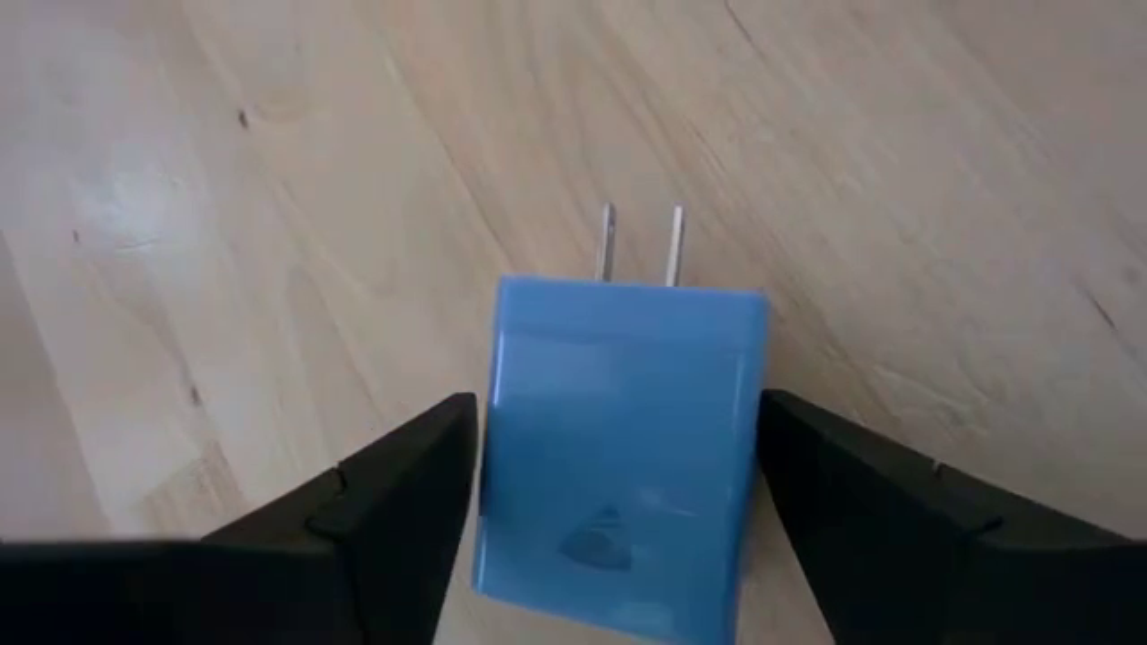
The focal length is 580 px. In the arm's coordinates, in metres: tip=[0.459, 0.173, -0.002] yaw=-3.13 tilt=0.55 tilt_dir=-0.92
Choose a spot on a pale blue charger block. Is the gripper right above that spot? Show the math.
Pale blue charger block: at (619, 448)
Where the gripper would land: (627, 417)
Gap right in the picture ~ 0.004 m
Gap up in the picture ~ -0.003 m
Picture right, in the arm's axes = (cos(yaw), sin(yaw)) = (cos(-3.13), sin(-3.13)) = (-1.000, -0.012)
Picture up, in the arm's axes = (-sin(yaw), cos(yaw)) = (0.012, -1.000)
Move = gap right * picture right + gap up * picture up = 0.004 * (-1.000, -0.012) + (-0.003) * (0.012, -1.000) = (-0.004, 0.003) m
New position = tip + move = (0.459, 0.173) + (-0.004, 0.003) = (0.455, 0.176) m
Length of the move = sqrt((-0.004)**2 + 0.003**2) = 0.005 m
Lined up (within 0.02 m)? 0.005 < 0.02, so yes
